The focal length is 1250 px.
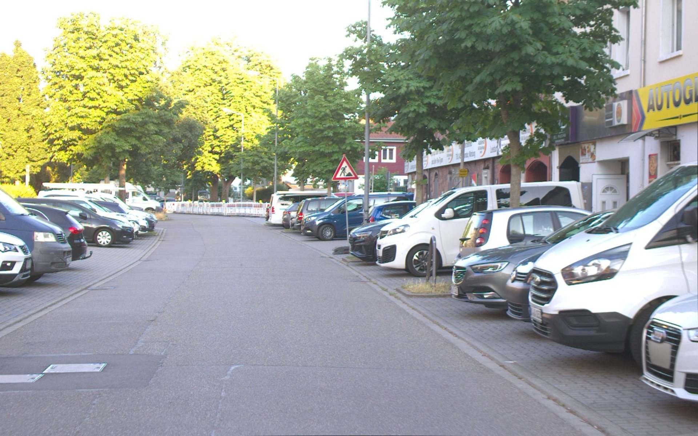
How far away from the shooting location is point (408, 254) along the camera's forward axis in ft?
86.0

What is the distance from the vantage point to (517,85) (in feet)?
65.7

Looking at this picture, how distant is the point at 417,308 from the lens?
786 inches

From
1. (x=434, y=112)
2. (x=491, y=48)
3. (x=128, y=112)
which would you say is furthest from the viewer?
(x=128, y=112)

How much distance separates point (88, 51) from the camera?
52.5 metres

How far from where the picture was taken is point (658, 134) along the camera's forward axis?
28.4 m

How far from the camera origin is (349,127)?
193ft

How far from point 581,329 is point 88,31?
44939 mm

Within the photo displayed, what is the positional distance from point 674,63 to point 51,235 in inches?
572

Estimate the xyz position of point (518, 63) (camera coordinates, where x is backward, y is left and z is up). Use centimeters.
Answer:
(-1966, -272, 235)

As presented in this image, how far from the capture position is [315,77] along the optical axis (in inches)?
2820

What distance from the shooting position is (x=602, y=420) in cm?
937

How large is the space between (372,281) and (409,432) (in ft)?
60.5

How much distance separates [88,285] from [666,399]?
1697 centimetres

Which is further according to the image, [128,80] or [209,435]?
[128,80]

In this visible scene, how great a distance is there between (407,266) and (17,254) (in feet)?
29.9

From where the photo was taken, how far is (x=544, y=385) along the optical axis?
11.3 meters

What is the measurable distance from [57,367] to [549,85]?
11.0 meters

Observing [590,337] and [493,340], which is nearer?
[590,337]

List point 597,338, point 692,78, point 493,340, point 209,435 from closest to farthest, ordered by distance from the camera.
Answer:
1. point 209,435
2. point 597,338
3. point 493,340
4. point 692,78

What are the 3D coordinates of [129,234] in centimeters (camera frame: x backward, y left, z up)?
(-4062, 708, -70)

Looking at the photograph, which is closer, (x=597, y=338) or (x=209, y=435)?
(x=209, y=435)

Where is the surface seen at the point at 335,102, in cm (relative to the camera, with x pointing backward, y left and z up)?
(-5970, 54, 530)
